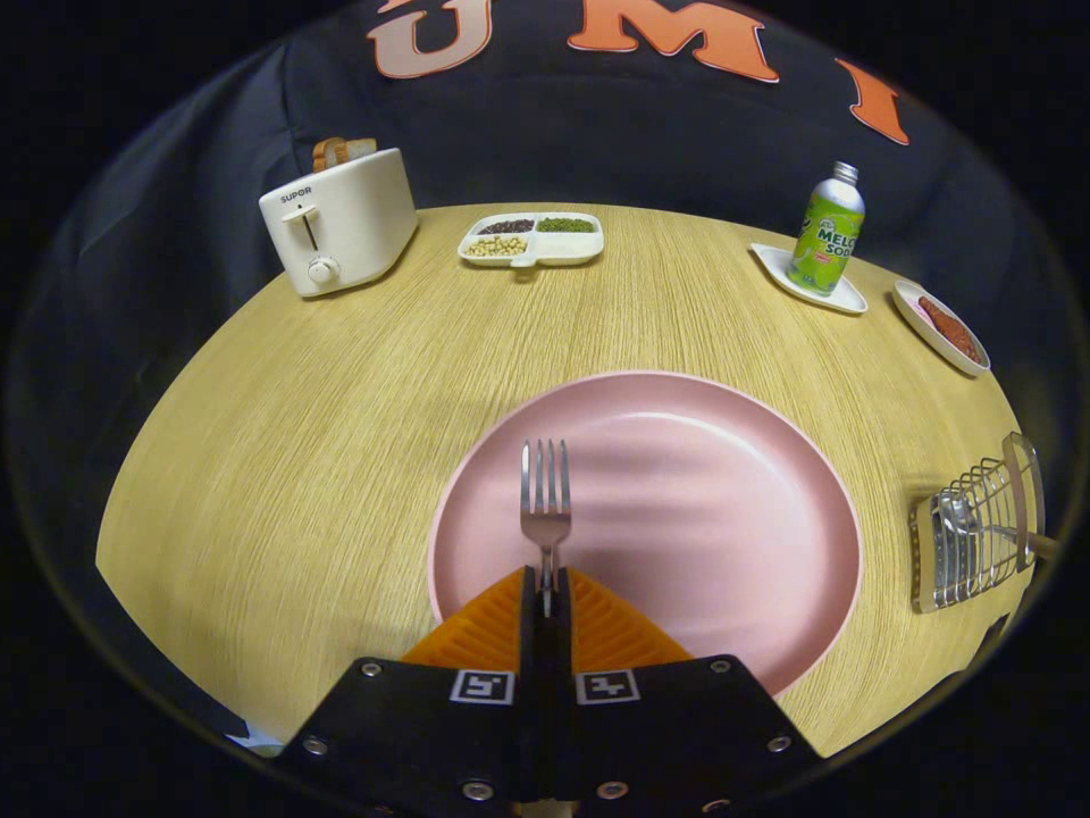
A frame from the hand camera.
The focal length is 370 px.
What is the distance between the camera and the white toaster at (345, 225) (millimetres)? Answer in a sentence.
Measured from the camera, the white toaster at (345, 225) is 268 millimetres away.
